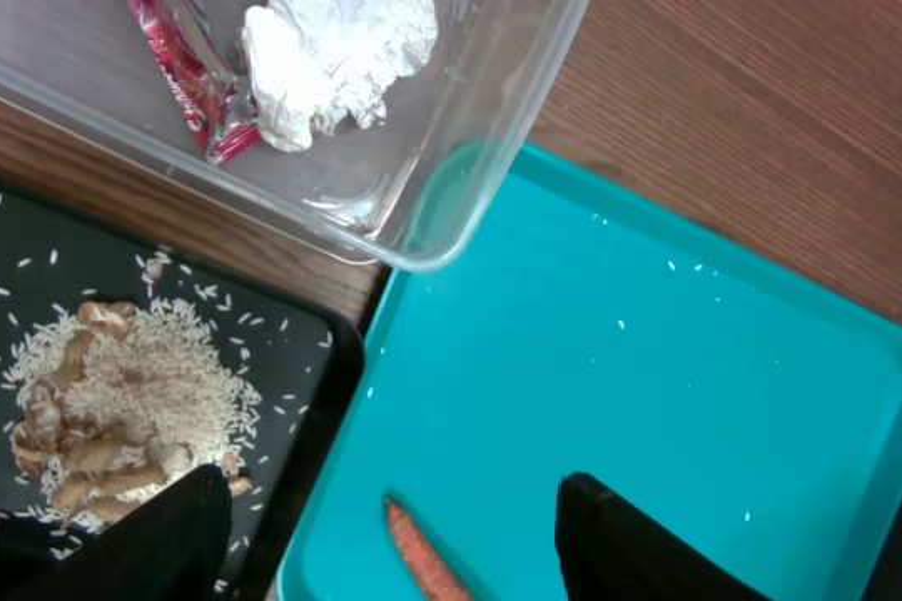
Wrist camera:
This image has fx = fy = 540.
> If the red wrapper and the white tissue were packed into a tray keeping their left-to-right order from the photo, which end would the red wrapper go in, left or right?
left
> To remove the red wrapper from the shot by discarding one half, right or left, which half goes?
left
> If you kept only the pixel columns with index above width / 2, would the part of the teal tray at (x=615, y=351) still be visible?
yes
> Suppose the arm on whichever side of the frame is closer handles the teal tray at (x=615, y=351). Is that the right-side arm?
yes
